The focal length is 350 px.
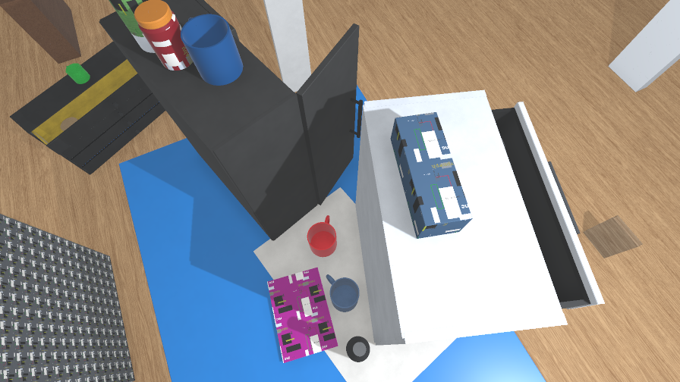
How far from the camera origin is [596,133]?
93.84 inches

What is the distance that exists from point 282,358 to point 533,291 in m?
0.712

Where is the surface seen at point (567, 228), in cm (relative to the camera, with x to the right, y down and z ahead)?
(39.4, 6.5, 60.2)

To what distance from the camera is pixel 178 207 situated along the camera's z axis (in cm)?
118.9

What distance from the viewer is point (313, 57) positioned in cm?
269.7

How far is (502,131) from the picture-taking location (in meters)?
0.768

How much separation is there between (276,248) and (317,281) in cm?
17.5

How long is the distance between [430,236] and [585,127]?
2448 mm

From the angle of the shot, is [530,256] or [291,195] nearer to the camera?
[530,256]

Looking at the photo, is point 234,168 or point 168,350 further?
point 168,350

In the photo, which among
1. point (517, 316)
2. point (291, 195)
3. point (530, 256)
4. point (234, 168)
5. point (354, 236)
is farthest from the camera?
point (354, 236)

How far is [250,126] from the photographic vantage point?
63.8 cm

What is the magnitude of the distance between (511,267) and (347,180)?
2.391ft

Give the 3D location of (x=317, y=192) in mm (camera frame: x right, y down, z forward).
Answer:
(-70, 4, 1082)

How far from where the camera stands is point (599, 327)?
187.5 centimetres

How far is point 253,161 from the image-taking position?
72.4 centimetres

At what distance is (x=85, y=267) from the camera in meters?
1.794
